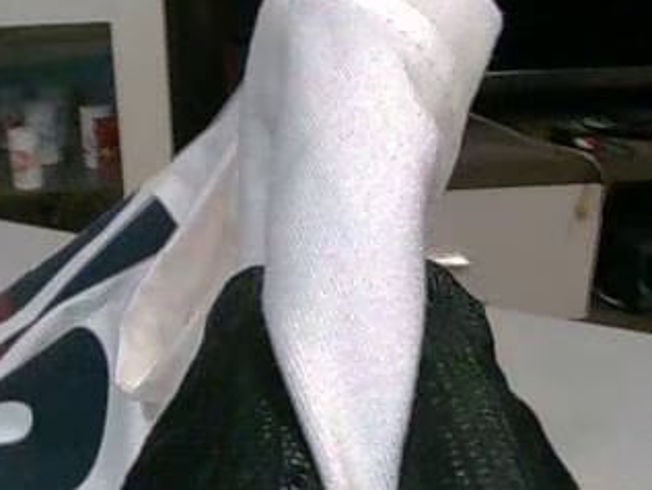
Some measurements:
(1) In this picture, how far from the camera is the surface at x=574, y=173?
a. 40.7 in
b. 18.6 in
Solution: a
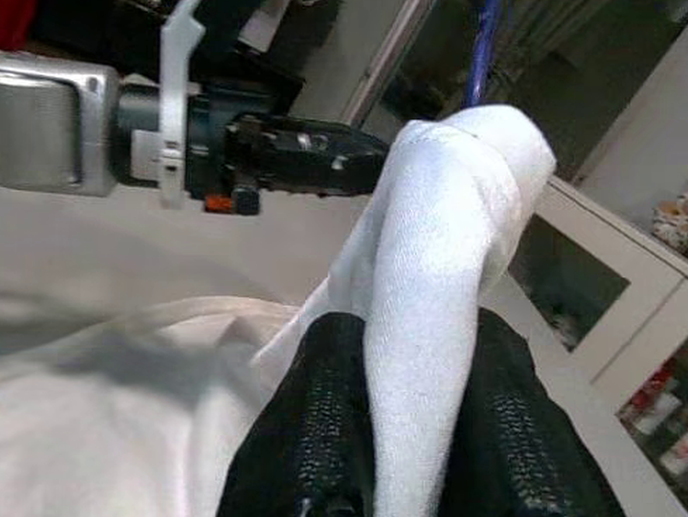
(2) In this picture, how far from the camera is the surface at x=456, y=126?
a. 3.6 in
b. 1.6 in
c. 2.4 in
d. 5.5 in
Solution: a
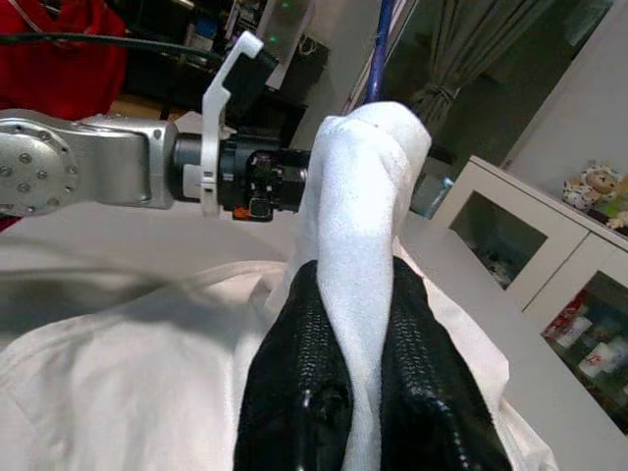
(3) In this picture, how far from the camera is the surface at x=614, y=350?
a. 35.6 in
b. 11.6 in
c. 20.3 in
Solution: a
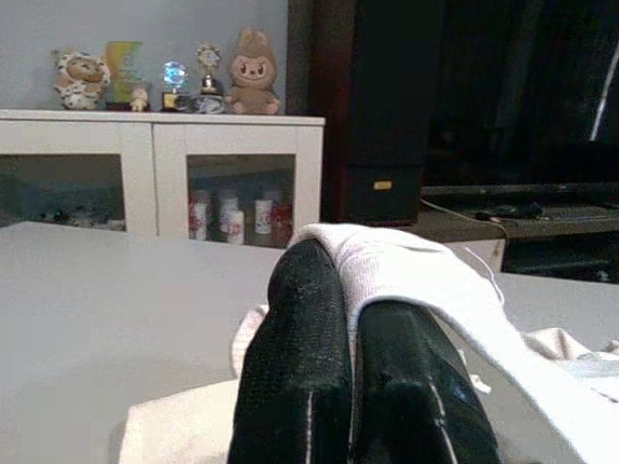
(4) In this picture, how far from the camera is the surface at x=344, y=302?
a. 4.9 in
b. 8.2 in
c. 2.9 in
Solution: c
